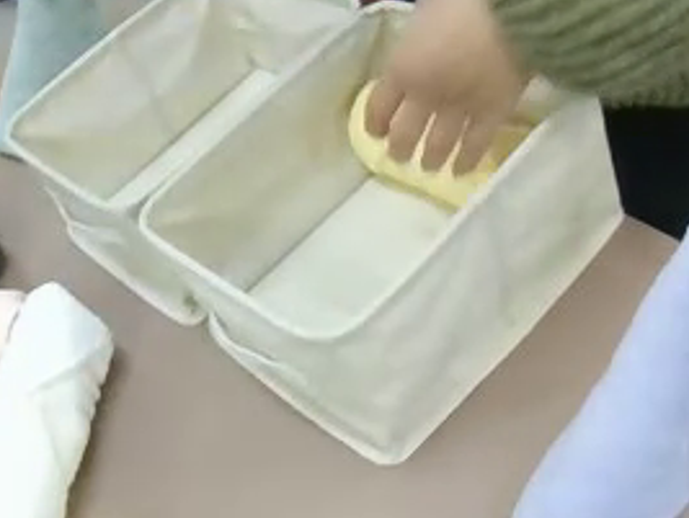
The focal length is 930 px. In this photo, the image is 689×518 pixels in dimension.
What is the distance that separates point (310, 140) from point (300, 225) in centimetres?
7.2

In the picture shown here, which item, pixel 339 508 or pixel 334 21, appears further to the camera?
pixel 334 21

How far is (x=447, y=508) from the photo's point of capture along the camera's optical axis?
596mm

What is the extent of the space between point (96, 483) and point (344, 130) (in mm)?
347

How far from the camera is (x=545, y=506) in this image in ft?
1.728

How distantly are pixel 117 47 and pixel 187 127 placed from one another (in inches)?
4.67

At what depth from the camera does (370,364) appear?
551mm

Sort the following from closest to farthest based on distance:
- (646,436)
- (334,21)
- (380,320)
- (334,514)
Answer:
(646,436), (380,320), (334,514), (334,21)

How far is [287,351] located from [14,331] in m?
0.255

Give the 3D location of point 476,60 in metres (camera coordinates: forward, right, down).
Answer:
(0.538, 0.079, -0.115)

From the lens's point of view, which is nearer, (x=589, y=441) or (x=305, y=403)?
(x=589, y=441)

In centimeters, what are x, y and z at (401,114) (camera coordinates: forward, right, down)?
(58.5, 3.7, -9.0)

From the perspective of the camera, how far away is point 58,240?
0.890 m

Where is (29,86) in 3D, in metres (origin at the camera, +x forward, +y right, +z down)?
(0.985, -0.340, -0.197)

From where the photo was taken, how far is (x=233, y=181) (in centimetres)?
70.8

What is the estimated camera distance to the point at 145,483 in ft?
2.208

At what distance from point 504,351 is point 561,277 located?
7.2cm

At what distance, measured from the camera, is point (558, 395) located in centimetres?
62.8

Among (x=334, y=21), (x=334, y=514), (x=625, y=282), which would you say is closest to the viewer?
(x=334, y=514)

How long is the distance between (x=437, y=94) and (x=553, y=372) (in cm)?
21.5

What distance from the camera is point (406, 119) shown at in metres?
0.584

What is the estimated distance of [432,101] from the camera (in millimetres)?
563

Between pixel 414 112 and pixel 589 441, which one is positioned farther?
pixel 414 112
